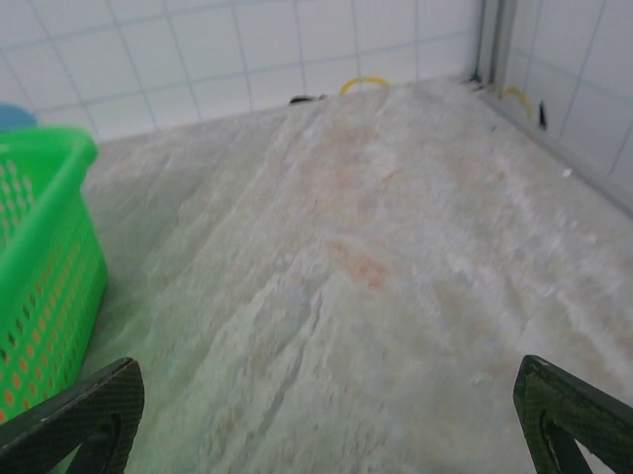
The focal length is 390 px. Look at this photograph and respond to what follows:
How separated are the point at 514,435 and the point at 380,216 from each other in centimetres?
16.5

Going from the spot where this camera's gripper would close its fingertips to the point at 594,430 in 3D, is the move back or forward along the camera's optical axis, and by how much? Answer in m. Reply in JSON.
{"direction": "back", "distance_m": 0.028}

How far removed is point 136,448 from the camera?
0.181 meters

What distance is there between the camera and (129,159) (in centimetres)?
42.7

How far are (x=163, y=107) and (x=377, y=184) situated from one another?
338 mm

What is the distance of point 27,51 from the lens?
0.446 meters

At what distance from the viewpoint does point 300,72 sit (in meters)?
0.502

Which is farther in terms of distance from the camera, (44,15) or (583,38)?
(44,15)

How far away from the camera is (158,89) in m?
0.491

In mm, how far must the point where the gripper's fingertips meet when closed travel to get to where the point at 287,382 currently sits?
111

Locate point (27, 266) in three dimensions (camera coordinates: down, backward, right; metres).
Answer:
(0.011, -0.145, -0.111)

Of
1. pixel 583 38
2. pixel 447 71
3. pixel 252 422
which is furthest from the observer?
pixel 447 71

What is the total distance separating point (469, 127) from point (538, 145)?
0.218ft

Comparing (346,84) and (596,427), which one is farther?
(346,84)

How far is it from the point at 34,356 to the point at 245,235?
0.155 metres

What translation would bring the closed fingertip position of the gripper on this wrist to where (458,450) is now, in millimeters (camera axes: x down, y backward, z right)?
(56, -68, 57)

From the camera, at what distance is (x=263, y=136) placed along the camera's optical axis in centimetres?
42.2

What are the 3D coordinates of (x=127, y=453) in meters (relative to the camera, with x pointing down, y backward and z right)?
(0.050, -0.088, -0.044)

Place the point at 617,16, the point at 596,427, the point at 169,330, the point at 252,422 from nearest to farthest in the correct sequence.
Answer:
the point at 596,427 → the point at 252,422 → the point at 169,330 → the point at 617,16

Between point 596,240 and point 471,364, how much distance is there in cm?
12.8

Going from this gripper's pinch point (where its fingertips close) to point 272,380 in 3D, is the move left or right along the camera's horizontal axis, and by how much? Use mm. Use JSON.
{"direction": "left", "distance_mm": 27}

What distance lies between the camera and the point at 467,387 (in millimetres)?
183

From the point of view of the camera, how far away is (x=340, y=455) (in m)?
0.168

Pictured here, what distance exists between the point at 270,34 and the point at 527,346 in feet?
1.449

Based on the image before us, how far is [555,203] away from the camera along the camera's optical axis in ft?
0.899

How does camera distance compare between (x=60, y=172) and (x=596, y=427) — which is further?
(x=60, y=172)

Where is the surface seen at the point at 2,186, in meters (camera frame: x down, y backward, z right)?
(-0.035, -0.259, -0.215)
